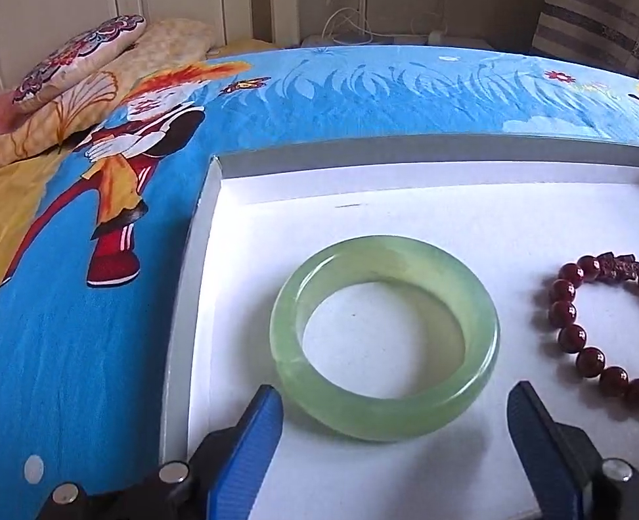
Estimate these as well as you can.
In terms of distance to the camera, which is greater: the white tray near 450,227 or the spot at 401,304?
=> the white tray near 450,227
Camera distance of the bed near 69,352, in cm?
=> 15.8 cm
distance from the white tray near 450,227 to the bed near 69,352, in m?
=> 0.189 m
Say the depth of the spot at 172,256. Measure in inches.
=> 7.6 in
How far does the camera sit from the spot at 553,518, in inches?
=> 2.5 in
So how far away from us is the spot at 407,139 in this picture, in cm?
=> 18.7 cm
